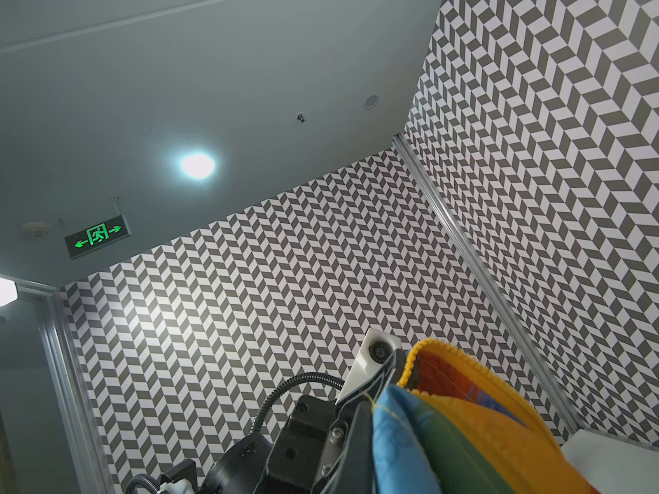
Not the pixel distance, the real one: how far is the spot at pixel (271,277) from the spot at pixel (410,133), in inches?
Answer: 22
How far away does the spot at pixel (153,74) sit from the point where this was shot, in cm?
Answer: 53
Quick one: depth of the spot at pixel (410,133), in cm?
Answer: 82
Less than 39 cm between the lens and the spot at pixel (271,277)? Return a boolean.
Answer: false
